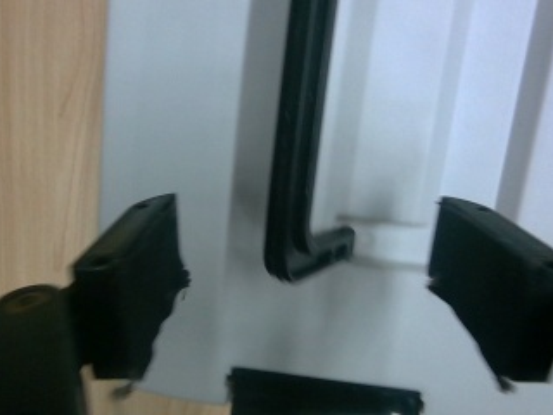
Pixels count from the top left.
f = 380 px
Give me the range from the camera to the point at (493, 324).
About 0.077 m
Give me the range from the camera to the point at (517, 287).
About 0.070 m
Give me the range from the camera to the point at (536, 300).
About 0.067 m
Give me the range from the camera to the point at (71, 73).
About 0.264 m
Give me the range from the camera to the point at (118, 362).
About 0.075 m
Give me the range from the camera to the point at (42, 57).
About 0.263 m
Compute the depth of the point at (493, 305) in camera coordinates.
About 0.077 m
What is the Euclidean distance between the point at (118, 362) and the point at (536, 300)?
About 0.080 m
